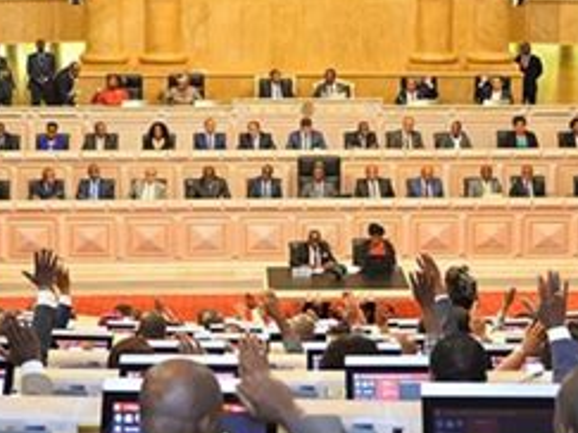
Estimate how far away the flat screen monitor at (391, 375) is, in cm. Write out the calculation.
Edges: (344, 377), (429, 377)
Real span: about 30.6 cm
Apparent span = 429 - 344 = 85 px
Focal length: about 1250 px
Distance from the camera = focal length * real span / apparent span = 1250 * 30.6 / 85 = 450.0 cm
